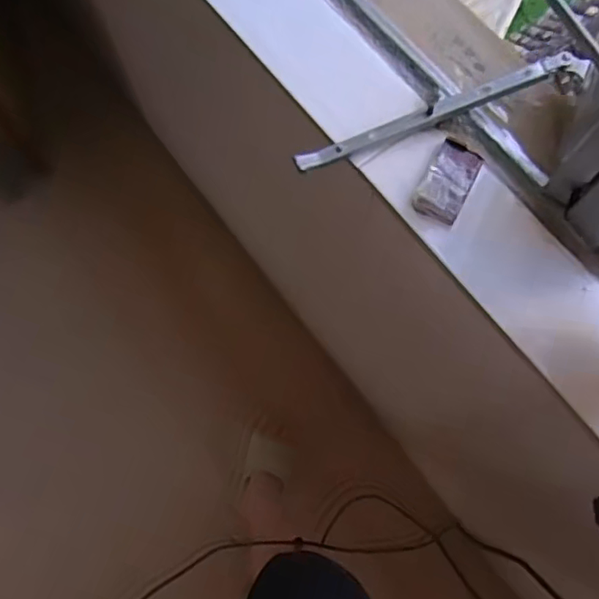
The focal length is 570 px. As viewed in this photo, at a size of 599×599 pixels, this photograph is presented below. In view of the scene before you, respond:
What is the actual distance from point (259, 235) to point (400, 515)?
0.778 meters

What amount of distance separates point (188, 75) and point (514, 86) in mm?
785

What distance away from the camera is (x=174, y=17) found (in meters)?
1.043

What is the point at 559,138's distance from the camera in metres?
0.559

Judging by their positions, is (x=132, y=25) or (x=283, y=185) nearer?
(x=132, y=25)

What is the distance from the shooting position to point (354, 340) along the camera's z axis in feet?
4.202

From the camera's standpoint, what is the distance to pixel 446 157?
0.540m

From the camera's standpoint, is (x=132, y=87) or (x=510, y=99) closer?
(x=510, y=99)

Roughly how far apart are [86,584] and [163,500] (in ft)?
0.794

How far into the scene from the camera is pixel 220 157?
1286 mm

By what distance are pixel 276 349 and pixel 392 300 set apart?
0.402m

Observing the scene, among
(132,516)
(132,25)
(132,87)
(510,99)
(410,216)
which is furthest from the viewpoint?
(132,516)

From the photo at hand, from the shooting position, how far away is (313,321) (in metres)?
1.374

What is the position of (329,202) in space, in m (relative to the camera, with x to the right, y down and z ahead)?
(0.066, -0.212, 1.234)

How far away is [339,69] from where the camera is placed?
0.591 metres

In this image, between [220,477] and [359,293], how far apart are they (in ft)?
1.612

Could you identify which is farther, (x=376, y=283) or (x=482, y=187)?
(x=376, y=283)

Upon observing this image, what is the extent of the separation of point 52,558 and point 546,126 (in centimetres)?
127.5

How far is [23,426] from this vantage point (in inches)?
47.07

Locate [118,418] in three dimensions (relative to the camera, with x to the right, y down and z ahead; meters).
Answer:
(-0.433, 0.285, 1.351)

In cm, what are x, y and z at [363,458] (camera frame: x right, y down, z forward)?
(13.3, 33.1, 117.3)

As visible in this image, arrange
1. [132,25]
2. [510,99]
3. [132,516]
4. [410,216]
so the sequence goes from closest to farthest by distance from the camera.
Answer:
[410,216] → [510,99] → [132,25] → [132,516]

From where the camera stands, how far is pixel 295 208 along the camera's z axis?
4.229ft
